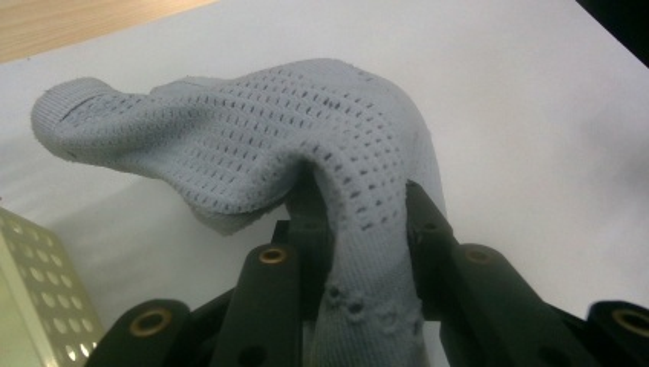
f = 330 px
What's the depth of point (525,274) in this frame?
28.8 cm.
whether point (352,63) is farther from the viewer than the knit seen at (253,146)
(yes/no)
Yes.
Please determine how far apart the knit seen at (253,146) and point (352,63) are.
26.8 cm.
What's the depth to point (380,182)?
8.3 cm.
